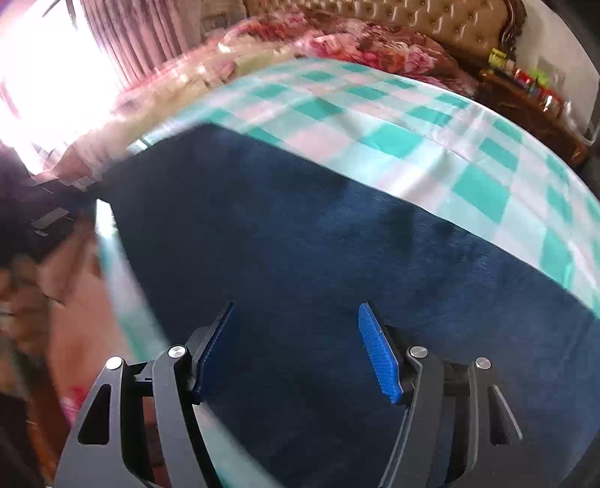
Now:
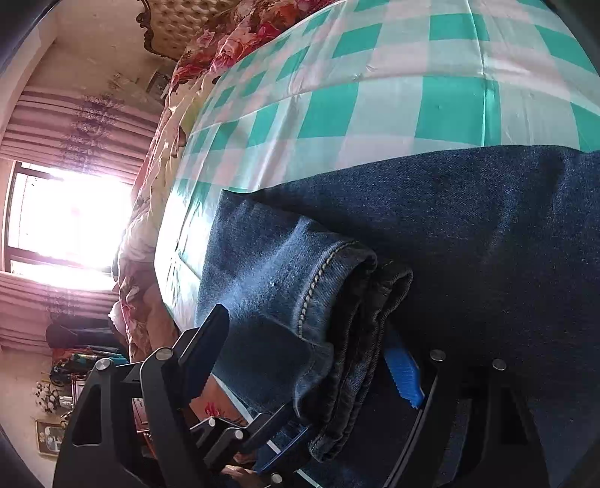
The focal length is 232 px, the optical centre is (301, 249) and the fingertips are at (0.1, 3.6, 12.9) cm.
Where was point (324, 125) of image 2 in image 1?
[480, 201]
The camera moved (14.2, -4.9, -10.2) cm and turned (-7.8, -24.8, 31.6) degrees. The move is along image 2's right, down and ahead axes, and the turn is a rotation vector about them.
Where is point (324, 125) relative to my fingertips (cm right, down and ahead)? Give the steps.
Same point in image 1: (480, 201)
Lens distortion: too large to triangulate
Depth ≈ 17.7 cm
Right of the camera ≈ 2.0 cm
Down from the camera ≈ -10.5 cm
From the fingertips = (right, down, depth) − fingertips = (2.0, -10.5, 17.7) − (0.1, 3.6, 12.9) = (1.9, -14.1, 4.8) cm
Between the fingers? no
